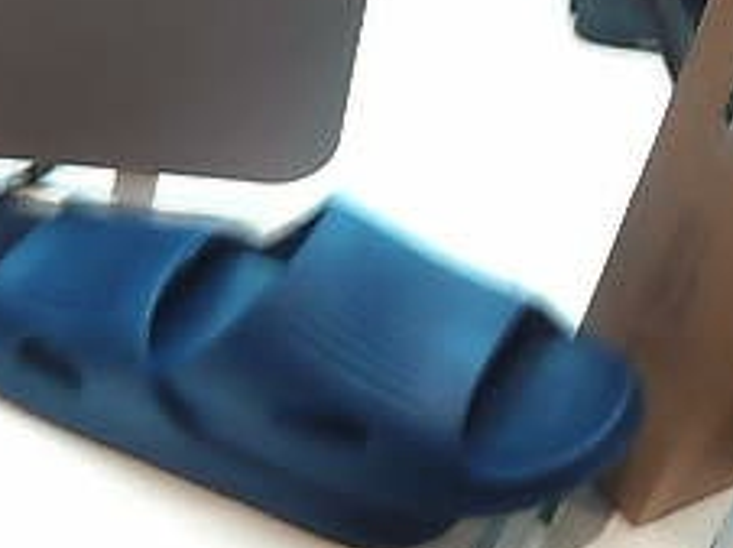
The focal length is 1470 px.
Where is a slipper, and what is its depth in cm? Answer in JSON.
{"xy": [377, 397], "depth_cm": 56.3}
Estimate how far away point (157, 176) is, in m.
0.76
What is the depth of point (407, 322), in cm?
57.1
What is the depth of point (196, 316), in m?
0.62
